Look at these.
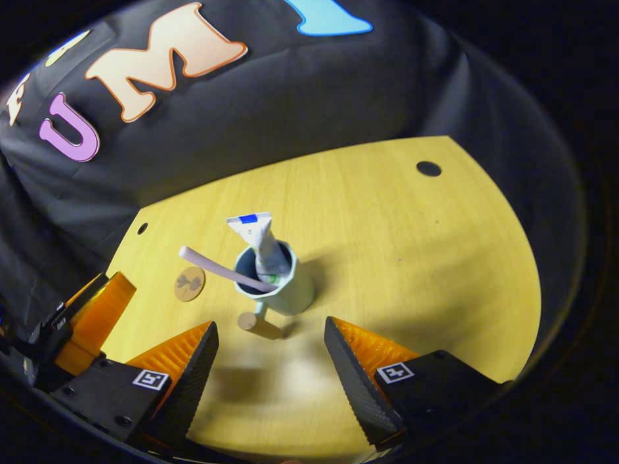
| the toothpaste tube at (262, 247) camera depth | 8.3 inches |
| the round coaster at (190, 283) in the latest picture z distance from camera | 14.1 inches |
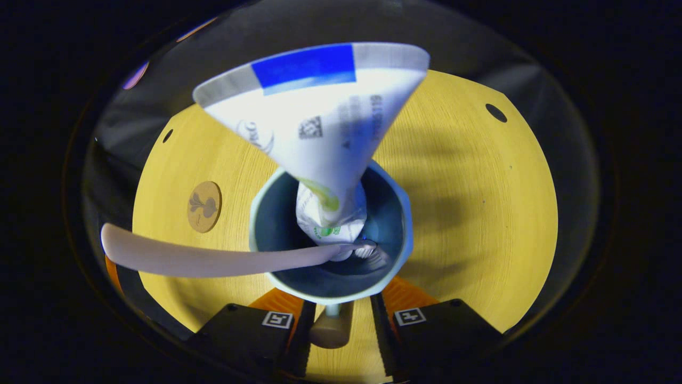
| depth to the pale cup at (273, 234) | 3.8 inches |
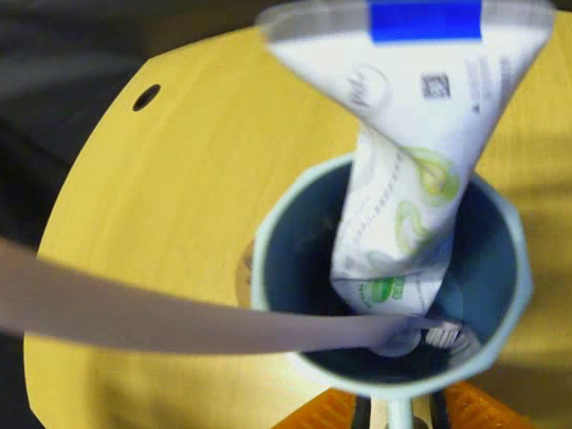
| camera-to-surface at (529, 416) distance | 4.5 inches |
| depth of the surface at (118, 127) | 18.5 inches |
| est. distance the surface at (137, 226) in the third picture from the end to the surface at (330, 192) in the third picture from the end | 26.7 inches |
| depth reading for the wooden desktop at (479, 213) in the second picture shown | 6.3 inches |
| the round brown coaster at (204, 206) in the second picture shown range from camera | 8.1 inches |
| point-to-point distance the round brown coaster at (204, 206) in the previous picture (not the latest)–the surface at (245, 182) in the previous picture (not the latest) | 3.6 inches |
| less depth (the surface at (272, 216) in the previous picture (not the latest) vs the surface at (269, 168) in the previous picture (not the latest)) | the surface at (272, 216) in the previous picture (not the latest) |
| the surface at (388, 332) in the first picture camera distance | 9.0 inches |
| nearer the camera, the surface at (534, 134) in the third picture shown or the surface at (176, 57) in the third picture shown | the surface at (534, 134) in the third picture shown |
